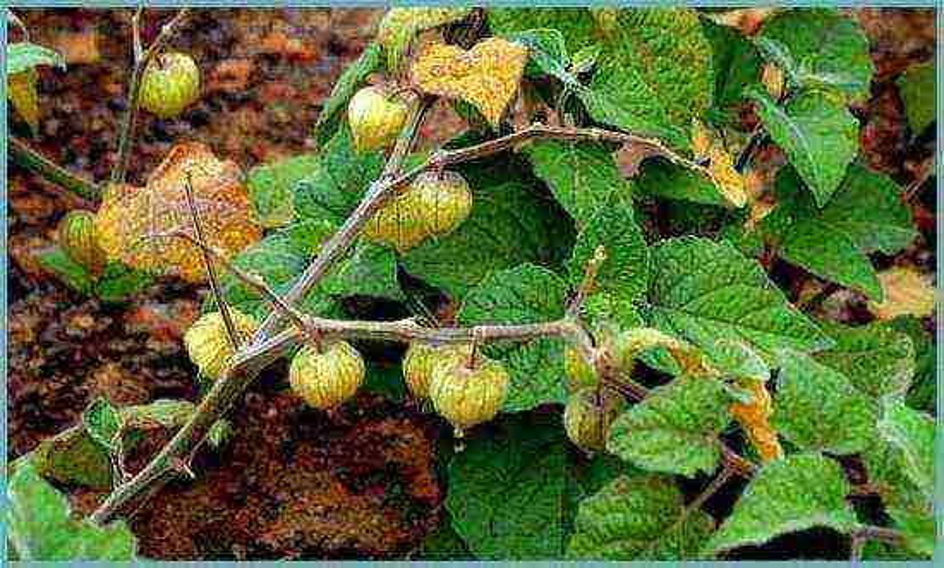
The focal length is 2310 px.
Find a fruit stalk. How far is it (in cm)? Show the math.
Location: (136, 86)
Edges: (112, 182), (181, 9)
Apparent span = √((181 − 112)² + (182 − 9)²) = 186 px
Physical span ≈ 9.3 cm
Distance = focal length × physical span / apparent span = 2310 × 9.3 / 186 = 115.5 cm
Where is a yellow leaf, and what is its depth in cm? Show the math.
Location: (175, 213)
Edges: (100, 241), (244, 189)
Apparent span = √((244 − 100)² + (241 − 189)²) = 153 px
Physical span ≈ 7.2 cm
Distance = focal length × physical span / apparent span = 2310 × 7.2 / 153 = 108.7 cm
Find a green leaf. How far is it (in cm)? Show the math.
Location: (723, 299)
Edges: (651, 265), (826, 347)
Apparent span = √((826 − 651)² + (347 − 265)²) = 193 px
Physical span ≈ 8.3 cm
Distance = focal length × physical span / apparent span = 2310 × 8.3 / 193 = 99.3 cm
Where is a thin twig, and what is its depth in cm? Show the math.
Location: (364, 330)
Edges: (91, 515), (632, 134)
Apparent span = √((632 − 91)² + (515 − 134)²) = 662 px
Physical span ≈ 27.8 cm
Distance = focal length × physical span / apparent span = 2310 × 27.8 / 662 = 97.0 cm
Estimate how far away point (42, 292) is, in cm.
129.3
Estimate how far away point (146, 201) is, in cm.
108.1
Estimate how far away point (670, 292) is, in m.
1.002
